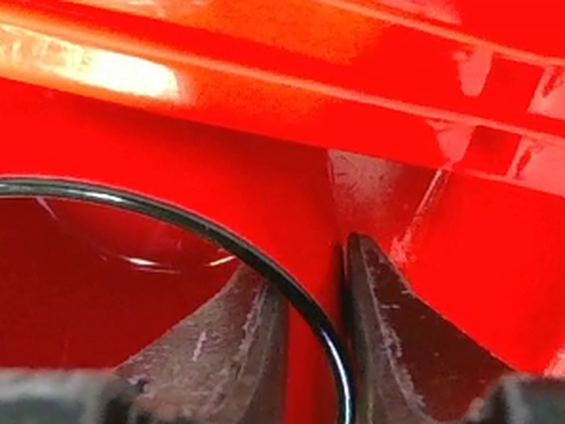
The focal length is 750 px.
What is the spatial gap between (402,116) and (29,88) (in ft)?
0.201

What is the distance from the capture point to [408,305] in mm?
104

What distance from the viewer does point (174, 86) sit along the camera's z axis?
0.325 feet

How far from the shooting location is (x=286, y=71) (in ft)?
0.321

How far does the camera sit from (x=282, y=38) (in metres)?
0.097

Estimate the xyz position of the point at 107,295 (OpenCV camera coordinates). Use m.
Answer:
(-0.040, 0.019, 0.176)

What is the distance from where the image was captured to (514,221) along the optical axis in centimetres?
15.1

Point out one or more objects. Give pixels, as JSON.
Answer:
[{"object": "metal ring", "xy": [0, 191]}]

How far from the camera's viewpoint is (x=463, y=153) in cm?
10.4

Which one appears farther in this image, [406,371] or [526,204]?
[526,204]

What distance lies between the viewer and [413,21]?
0.095m

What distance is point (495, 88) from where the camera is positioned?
0.100 meters

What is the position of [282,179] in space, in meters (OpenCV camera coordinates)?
(0.000, -0.006, 0.126)

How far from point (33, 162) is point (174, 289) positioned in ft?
0.266

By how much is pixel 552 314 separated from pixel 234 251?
2.33 inches

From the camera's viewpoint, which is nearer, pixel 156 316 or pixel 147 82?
pixel 147 82

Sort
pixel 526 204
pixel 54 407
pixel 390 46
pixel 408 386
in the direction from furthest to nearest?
pixel 526 204, pixel 390 46, pixel 408 386, pixel 54 407

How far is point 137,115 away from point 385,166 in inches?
3.57
